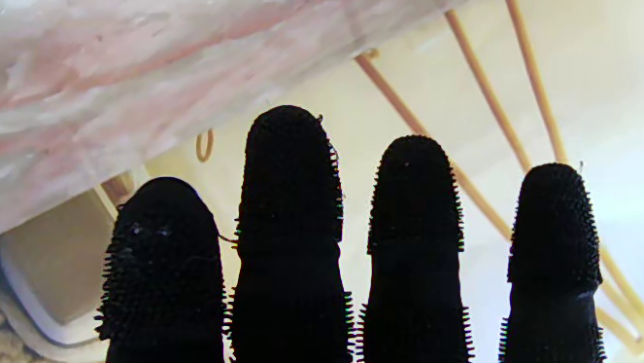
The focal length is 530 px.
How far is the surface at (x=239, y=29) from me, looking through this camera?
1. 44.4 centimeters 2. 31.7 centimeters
2. 31.7 centimeters

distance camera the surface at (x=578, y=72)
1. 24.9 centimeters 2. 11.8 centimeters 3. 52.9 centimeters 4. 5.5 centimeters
3. 52.9 centimeters

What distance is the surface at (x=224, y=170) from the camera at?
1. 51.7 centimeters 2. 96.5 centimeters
1. 51.7 centimeters

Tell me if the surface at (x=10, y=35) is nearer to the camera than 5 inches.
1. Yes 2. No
2. No

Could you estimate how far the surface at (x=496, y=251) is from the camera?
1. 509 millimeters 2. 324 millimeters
1. 509 millimeters

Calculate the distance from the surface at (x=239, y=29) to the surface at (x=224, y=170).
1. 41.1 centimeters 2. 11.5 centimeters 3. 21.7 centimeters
3. 21.7 centimeters

